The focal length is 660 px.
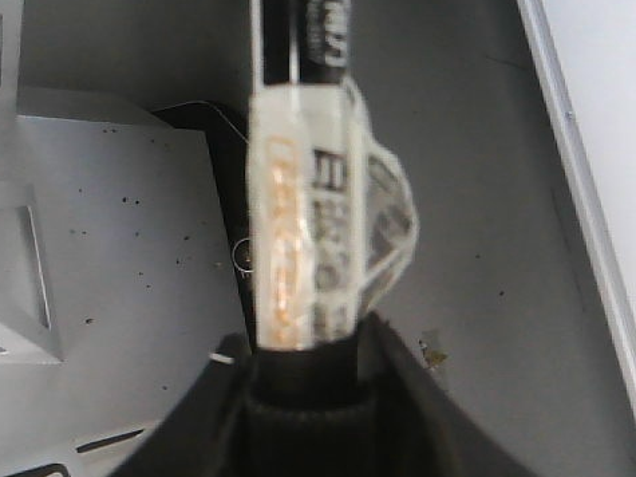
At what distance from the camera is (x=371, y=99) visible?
1.090 metres

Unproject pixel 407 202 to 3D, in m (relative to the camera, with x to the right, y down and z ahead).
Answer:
(0.015, -0.006, 0.112)

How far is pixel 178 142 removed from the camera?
32.75 inches

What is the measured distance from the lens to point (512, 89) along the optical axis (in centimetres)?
107.2

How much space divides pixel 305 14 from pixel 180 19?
3.654ft

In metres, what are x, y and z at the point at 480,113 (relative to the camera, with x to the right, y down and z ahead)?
(0.263, -0.204, 1.073)

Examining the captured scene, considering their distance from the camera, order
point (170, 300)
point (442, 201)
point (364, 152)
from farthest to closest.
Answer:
point (442, 201) > point (170, 300) > point (364, 152)

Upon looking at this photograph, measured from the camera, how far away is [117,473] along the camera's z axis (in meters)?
0.072

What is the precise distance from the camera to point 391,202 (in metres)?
0.110

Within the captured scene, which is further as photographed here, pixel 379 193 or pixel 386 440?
pixel 379 193

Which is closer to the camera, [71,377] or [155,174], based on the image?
[71,377]

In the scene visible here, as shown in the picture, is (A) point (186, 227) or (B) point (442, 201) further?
(B) point (442, 201)

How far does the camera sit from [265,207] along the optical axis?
0.097 metres

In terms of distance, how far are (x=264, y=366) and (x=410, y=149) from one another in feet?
3.306

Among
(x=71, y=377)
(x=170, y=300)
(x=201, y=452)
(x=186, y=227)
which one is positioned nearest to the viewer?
(x=201, y=452)

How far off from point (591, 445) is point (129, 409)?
72.4 cm

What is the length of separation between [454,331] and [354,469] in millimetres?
1009

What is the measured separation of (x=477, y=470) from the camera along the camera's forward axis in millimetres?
72

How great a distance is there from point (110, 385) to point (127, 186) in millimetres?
212

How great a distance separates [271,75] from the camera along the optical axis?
9.5 centimetres

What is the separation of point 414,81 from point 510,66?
15.6cm

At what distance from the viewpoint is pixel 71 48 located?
1.131m

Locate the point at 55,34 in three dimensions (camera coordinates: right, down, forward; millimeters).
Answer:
(-460, -357, 1133)
